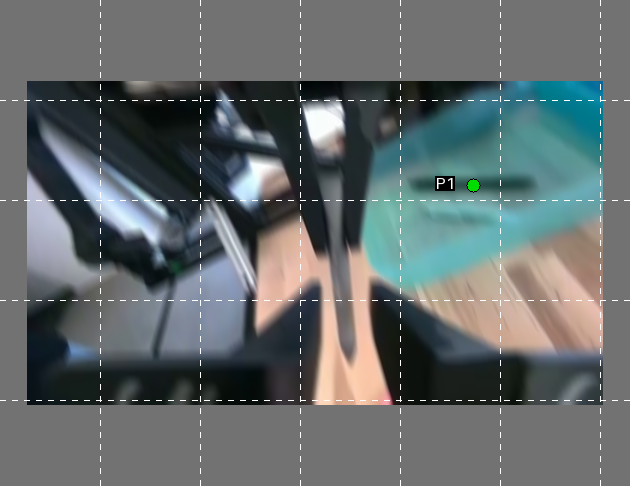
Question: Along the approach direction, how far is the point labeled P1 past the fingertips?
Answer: Roughly 0.266 m.

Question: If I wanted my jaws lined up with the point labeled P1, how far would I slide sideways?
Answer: Around 0.177 m right.

